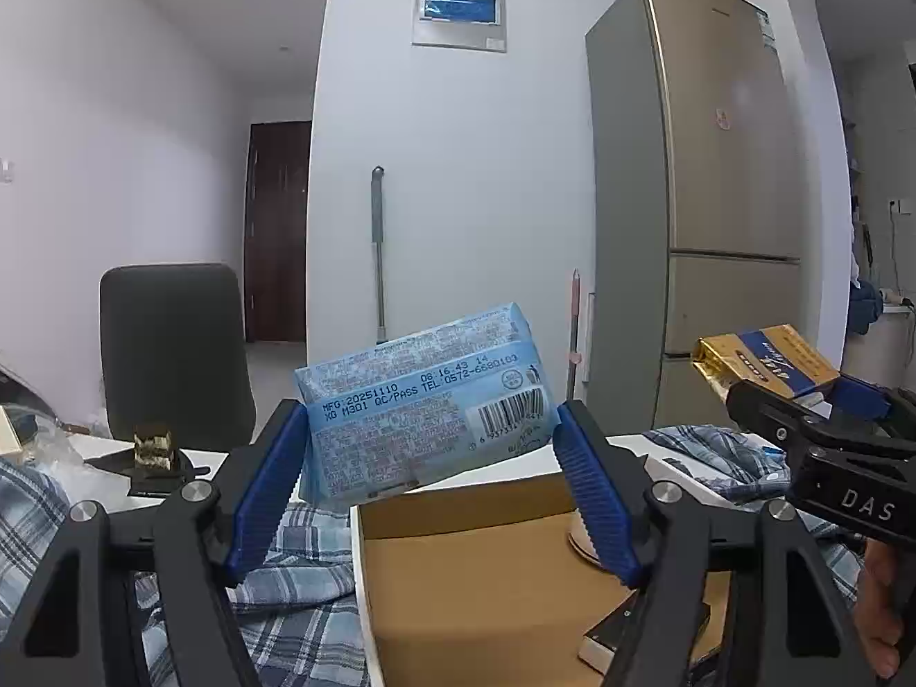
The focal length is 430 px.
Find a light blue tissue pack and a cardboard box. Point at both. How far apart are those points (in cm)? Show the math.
Light blue tissue pack: pixel (418, 409), depth ≈ 11.8 cm
Cardboard box: pixel (476, 597), depth ≈ 20.4 cm
Difference across the image ≈ 14.9 cm
Depth difference = 20.4 - 11.8 = 8.6 cm
Straight-line distance = √(difference across the image² + depth difference²) = √(14.9² + 8.6²) = 17.2 cm
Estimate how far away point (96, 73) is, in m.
1.401
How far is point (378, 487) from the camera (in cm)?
11.1
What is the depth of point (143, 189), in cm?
207.2
